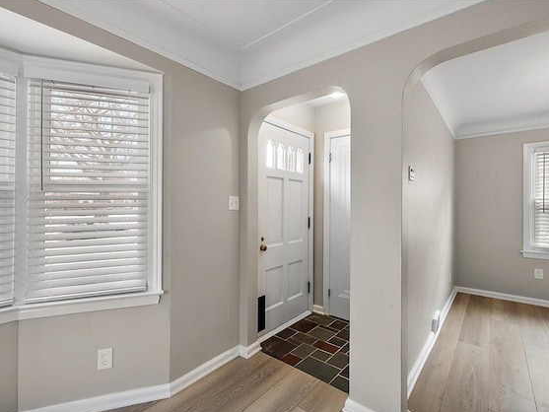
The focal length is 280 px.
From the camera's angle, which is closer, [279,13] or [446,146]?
[279,13]

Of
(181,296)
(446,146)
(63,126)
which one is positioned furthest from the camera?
(446,146)

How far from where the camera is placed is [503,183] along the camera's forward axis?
386 centimetres

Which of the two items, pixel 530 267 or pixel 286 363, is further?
pixel 530 267

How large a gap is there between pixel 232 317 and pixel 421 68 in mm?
2166

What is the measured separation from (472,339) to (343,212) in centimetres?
172

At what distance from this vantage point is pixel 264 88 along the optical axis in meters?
2.18

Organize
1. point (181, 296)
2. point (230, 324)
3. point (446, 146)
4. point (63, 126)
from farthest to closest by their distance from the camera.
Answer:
1. point (446, 146)
2. point (230, 324)
3. point (181, 296)
4. point (63, 126)

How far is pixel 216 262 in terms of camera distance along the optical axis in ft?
7.06

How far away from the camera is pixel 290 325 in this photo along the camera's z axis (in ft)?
9.60

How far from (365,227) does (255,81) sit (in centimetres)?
142

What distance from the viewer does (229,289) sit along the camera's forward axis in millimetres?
2262

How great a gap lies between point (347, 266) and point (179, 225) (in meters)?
1.93

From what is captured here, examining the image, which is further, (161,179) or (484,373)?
(484,373)

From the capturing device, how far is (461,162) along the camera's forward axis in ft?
13.6

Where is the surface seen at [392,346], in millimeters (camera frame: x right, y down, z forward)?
(660, 787, 1575)

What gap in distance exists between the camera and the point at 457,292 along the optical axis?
13.8ft

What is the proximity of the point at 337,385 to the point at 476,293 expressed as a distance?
3243mm

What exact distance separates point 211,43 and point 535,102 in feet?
11.4

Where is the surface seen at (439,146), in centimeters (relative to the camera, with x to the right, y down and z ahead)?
(175, -64, 302)

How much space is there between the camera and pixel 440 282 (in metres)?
3.05

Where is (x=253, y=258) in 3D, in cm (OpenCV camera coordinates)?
(-18, 45, 234)

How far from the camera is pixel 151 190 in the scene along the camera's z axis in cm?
182
